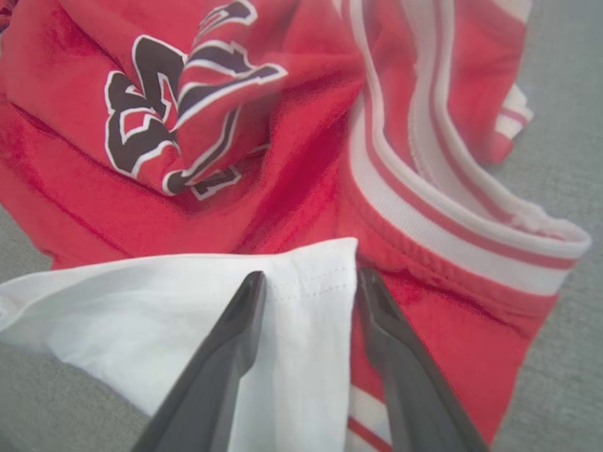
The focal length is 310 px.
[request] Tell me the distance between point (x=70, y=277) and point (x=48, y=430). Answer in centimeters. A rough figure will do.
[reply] Approximately 6 centimeters.
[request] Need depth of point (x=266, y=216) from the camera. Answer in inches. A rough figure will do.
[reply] Approximately 5 inches.
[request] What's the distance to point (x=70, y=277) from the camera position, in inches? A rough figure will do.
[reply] Approximately 4 inches.
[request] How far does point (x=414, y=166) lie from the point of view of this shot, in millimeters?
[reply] Approximately 98 millimeters.
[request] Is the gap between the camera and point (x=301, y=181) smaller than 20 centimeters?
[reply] Yes.
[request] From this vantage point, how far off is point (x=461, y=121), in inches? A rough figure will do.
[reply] Approximately 4 inches.
